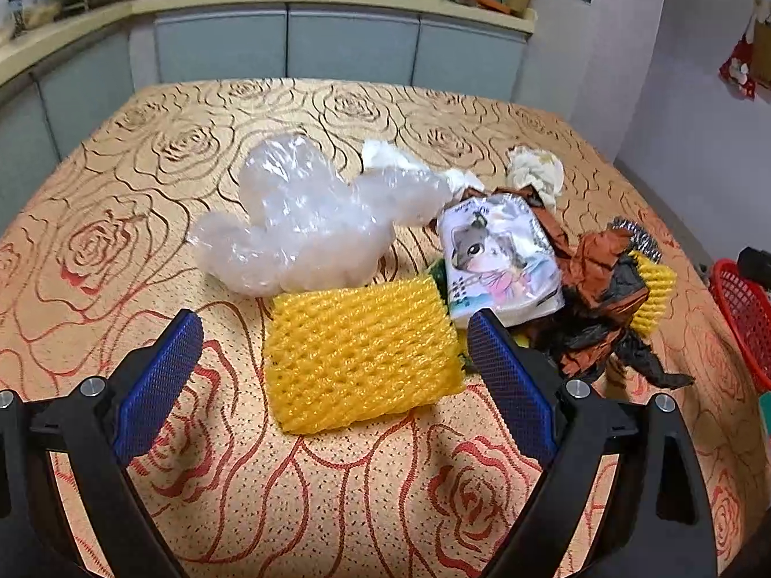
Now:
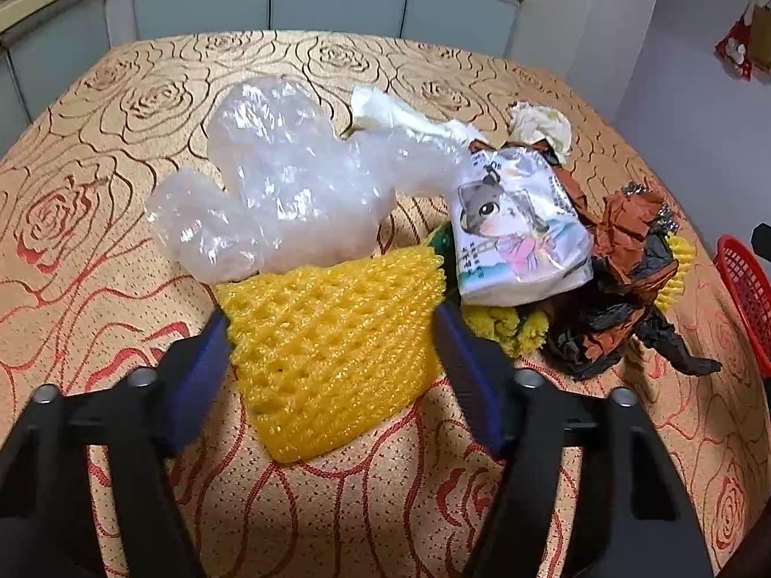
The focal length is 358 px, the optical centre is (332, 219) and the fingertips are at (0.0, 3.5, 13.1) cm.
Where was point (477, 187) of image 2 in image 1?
[466, 230]
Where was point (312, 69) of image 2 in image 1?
[328, 118]
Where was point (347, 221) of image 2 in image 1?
[354, 252]
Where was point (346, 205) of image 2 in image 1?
[353, 238]
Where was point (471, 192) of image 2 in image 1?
[461, 235]
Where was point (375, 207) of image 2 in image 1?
[377, 240]
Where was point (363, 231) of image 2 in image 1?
[368, 262]
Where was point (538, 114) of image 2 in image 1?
[531, 158]
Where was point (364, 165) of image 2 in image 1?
[370, 206]
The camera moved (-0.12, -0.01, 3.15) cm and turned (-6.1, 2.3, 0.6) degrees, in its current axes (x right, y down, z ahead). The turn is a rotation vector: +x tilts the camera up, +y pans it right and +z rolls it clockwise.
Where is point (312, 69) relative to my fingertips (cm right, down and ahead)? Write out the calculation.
In image 1: (328, 118)
Lens distortion: small
Corrected for the turn = (328, 118) rotated by (6.1, -2.3, -0.6) degrees = (312, 75)
Parallax in y = 75 - 69 = 6 px, too small to triangulate
Depth: about 32.6 cm
Right of the camera: about -1.9 cm
Down from the camera: about -14.5 cm
From the fingertips = (right, down, depth) - fingertips = (-1.9, -14.5, 32.6) - (0.0, 3.5, 13.1) = (-1.9, -18.0, 19.5) cm
Would the fingertips close on that exact spot? no
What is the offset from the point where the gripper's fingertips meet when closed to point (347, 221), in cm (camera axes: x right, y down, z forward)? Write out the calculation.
In image 1: (354, 252)
Lens distortion: small
Corrected for the turn = (354, 252) rotated by (6.1, -2.3, -0.6) degrees = (340, 214)
Parallax in x = 340 - 347 = -7 px, too small to triangulate
Depth: about 13.8 cm
Right of the camera = (x - centre x) * depth / focal length = (347 - 332) * 13.8 / 358 = 0.6 cm
Down from the camera = (y - centre y) * depth / focal length = (221 - 219) * 13.8 / 358 = 0.1 cm
From the fingertips = (right, down, depth) - fingertips = (0.6, 0.1, 13.8) - (0.0, 3.5, 13.1) = (0.6, -3.4, 0.7) cm
Would the fingertips close on that exact spot? no
